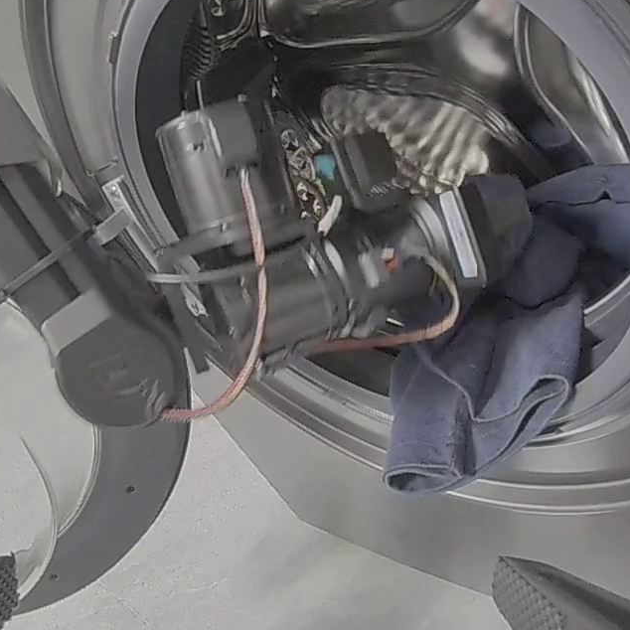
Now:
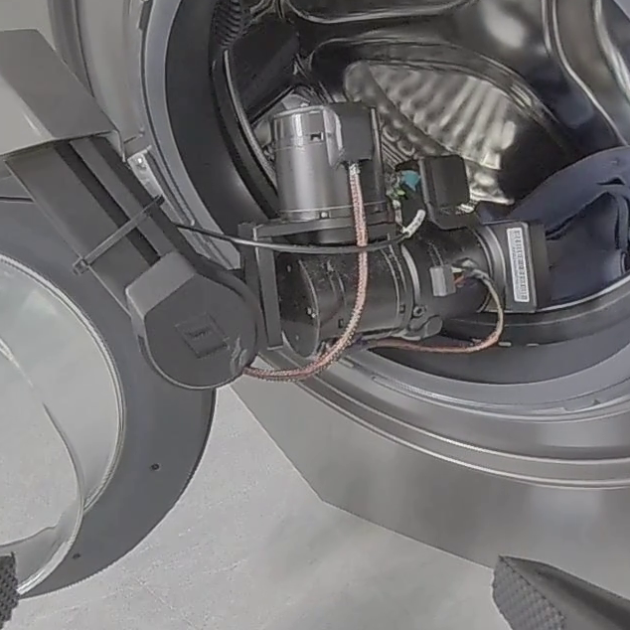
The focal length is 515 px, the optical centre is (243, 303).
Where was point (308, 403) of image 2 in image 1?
[282, 426]
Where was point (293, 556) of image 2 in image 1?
[272, 576]
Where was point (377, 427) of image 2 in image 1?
[349, 451]
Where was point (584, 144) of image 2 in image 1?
[557, 166]
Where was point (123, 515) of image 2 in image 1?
[99, 536]
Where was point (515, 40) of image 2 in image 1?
[489, 66]
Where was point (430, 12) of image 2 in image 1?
[407, 38]
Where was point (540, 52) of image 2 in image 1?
[513, 77]
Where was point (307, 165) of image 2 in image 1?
moved
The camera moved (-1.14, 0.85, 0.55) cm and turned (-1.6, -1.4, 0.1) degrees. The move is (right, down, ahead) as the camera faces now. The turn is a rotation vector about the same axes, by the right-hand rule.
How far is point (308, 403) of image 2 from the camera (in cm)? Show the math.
In image 1: (282, 426)
Lens distortion: small
With the camera's turn undone = (282, 426) rotated by (1.6, 1.4, -0.1) degrees = (295, 411)
Shift in x = 295 − 308 = -13 px
Pixels from centre = 295 − 243 = 52 px
Depth = (focal length × move right − pixels from centre × move ahead) / shift = (515 × (-1.14) − 52 × 0.55) / (-13) = (-587.1 − 28.6) / (-13) = -615.7 / (-13) = 47.4 cm
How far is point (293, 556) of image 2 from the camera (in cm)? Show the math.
In image 1: (272, 576)
Lens distortion: too large to triangulate
Depth by eye ≈ 65.5 cm
